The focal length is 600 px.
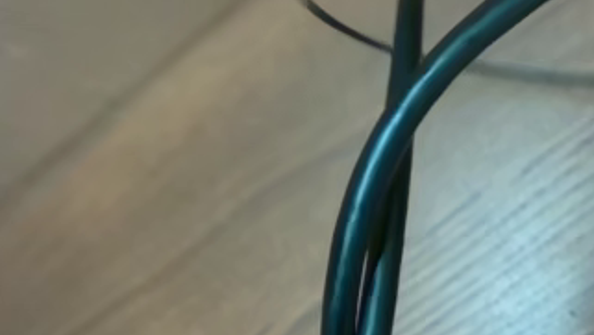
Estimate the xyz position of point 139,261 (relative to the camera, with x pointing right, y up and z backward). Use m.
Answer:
(-0.137, -0.084, -0.543)

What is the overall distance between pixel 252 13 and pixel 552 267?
12.80 inches

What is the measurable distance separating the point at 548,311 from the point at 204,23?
1.223ft

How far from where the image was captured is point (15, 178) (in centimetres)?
61.7

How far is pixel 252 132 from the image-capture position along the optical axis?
51.4cm

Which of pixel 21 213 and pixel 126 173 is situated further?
pixel 21 213

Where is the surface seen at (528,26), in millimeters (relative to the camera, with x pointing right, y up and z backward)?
(168, 102, -427)

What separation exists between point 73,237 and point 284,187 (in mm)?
223

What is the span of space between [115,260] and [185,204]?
0.287ft

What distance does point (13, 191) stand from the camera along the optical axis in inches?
24.56

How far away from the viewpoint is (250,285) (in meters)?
0.49

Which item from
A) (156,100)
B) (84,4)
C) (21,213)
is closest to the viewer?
(84,4)

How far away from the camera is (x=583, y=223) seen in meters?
0.39

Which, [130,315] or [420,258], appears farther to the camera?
[130,315]

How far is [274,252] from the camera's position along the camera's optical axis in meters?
0.48

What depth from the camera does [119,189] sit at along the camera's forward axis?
567 millimetres

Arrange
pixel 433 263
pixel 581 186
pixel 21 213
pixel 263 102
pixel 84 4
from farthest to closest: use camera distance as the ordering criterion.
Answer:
pixel 21 213 > pixel 263 102 > pixel 84 4 > pixel 433 263 > pixel 581 186

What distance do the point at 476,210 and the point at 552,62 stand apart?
118 millimetres

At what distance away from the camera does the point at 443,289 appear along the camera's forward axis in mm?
419

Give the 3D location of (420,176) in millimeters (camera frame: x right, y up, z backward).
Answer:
(93, -7, -442)

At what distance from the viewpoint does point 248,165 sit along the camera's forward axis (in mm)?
510

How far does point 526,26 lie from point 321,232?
0.22 m

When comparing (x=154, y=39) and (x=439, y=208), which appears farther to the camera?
(x=154, y=39)
